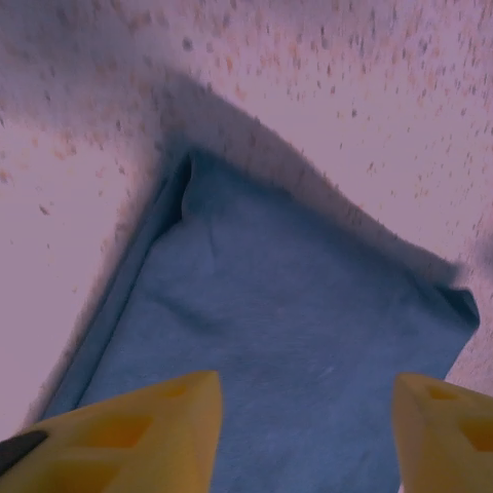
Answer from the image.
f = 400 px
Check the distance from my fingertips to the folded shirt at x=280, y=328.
Approx. 81 mm.
